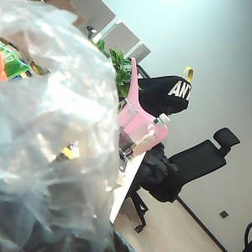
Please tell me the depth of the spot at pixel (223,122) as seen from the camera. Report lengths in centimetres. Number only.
438.9
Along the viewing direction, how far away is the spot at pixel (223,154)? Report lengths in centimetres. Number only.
321.7
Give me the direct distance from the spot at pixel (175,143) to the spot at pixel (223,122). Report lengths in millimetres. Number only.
566
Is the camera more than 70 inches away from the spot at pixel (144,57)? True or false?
True
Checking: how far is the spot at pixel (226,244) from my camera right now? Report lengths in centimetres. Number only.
456.2
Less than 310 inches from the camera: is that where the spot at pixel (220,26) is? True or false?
True
